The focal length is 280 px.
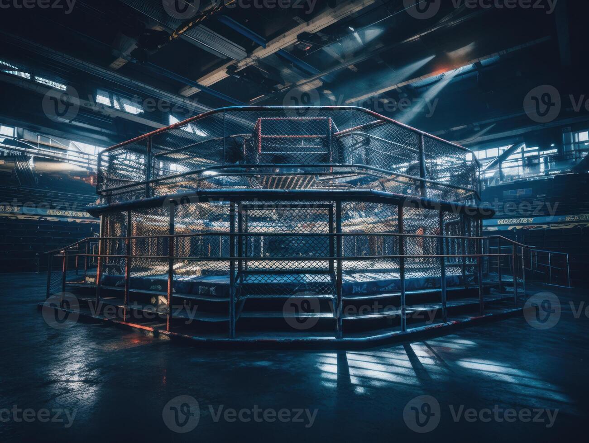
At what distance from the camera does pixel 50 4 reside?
8.01 metres

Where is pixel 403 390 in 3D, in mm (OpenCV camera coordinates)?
(977, 1514, 2537)

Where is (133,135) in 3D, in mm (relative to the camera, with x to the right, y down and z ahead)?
(-8347, -4455, 14719)

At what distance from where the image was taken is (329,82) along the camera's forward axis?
1232 cm

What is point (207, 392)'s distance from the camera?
2.49 metres

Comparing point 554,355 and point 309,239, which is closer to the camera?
point 554,355

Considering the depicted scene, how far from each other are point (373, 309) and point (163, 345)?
3.10m

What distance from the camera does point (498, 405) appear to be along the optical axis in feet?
7.48

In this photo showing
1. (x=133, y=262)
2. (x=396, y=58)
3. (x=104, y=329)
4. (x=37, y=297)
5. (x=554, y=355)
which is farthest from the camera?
(x=396, y=58)

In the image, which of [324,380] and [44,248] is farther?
[44,248]

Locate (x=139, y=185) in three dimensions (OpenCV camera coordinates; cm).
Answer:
(-324, -75, 593)

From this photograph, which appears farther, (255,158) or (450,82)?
(450,82)

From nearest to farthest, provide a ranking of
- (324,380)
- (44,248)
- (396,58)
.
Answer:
1. (324,380)
2. (396,58)
3. (44,248)

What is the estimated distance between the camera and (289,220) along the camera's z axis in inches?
188

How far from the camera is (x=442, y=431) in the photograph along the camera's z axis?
6.45 ft

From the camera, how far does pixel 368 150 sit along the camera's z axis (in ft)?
21.2

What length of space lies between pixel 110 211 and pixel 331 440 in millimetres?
6374

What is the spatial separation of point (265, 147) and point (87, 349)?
5319mm

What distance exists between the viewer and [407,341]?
3936 mm

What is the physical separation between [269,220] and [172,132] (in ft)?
22.4

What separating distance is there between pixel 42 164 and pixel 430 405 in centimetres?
2461

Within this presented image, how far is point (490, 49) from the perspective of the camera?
9117 mm

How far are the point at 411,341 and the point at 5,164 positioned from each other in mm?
23635
